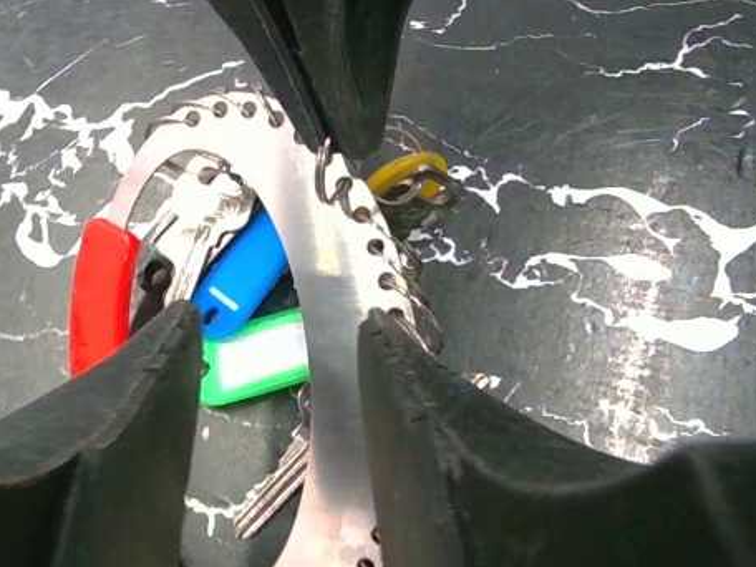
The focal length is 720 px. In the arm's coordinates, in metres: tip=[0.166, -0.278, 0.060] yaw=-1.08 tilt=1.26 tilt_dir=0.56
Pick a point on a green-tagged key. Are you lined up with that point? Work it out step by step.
Green-tagged key: pixel (256, 360)
Where the gripper would land if it went straight down: (289, 331)
Error right in the picture ~ -0.014 m
Error up in the picture ~ -0.001 m
Picture right, in the arm's axes = (cos(yaw), sin(yaw)) = (cos(-1.08), sin(-1.08)) = (0.471, -0.882)
Picture up, in the arm's axes = (-sin(yaw), cos(yaw)) = (0.882, 0.471)
Move = error right * picture right + error up * picture up = -0.014 * (0.471, -0.882) + (-0.001) * (0.882, 0.471) = (-0.007, 0.012) m
Target = tip + move = (0.166, -0.278) + (-0.007, 0.012) = (0.159, -0.266) m
Distance to move = sqrt((-0.007)**2 + 0.012**2) = 0.014 m
Lined up (within 0.02 m)? 0.014 < 0.02, so yes
